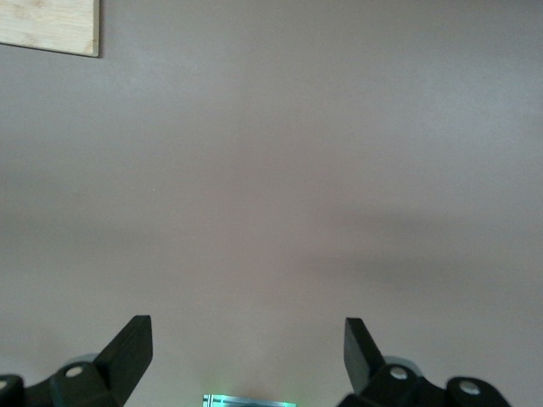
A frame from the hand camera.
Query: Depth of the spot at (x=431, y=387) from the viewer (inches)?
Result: 4.1 inches from the camera.
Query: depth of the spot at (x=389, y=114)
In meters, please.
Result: The depth is 0.541 meters.
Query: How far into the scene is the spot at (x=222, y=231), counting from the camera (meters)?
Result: 0.591 meters, roughly.
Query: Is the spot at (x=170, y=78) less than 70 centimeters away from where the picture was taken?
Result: yes
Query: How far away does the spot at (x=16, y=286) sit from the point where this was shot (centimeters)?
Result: Depth: 61.9 centimeters.
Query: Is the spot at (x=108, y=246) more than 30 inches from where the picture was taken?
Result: no
